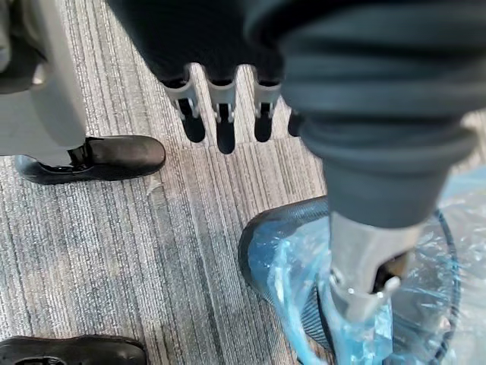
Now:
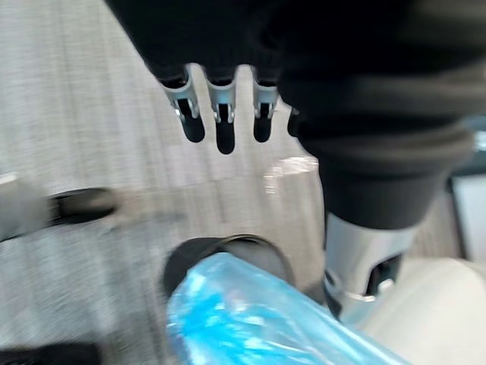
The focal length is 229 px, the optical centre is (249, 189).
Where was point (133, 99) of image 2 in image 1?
hidden
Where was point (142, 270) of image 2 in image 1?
[195, 246]
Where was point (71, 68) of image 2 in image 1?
out of view
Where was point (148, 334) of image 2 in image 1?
[203, 333]
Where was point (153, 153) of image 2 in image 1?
hidden
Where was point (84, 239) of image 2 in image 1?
[124, 199]
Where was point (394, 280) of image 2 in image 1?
on the gripper
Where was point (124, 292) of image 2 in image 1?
[174, 274]
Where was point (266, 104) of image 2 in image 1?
on the gripper
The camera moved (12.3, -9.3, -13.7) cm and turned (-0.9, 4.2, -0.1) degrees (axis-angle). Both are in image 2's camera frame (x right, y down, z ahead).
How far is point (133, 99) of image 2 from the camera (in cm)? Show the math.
Same point in image 1: hidden, so can't triangulate
Depth ≈ 55.9 cm
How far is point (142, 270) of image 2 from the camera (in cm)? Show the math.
Same point in image 1: (195, 246)
Lens distortion: small
Without the rotation = (195, 246) rotated by (0.9, -4.2, 0.1) degrees = (177, 243)
Disparity in x = 177 - 142 = 35 px
Pixels from centre = 177 - 249 = -72 px
Depth = (focal length × move right - pixels from centre × move ahead) / disparity = (229 × 12.3 - (-72) × (-13.7)) / 35 = (2816.7 - 986.4) / 35 = 1830.3 / 35 = 52.3 cm
